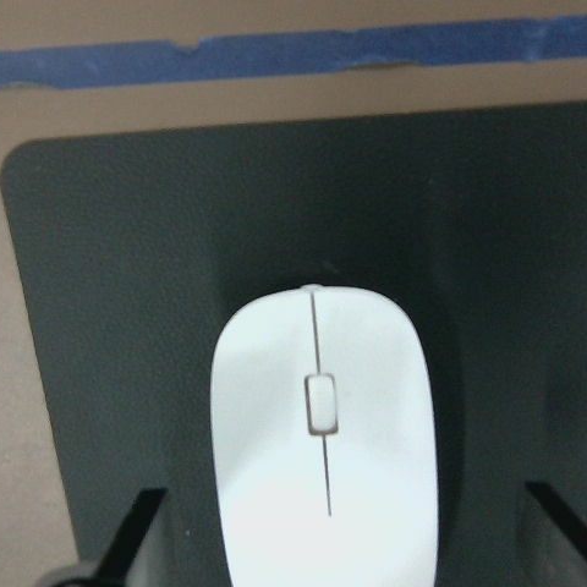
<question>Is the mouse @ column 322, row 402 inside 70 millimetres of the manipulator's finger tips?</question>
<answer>Yes</answer>
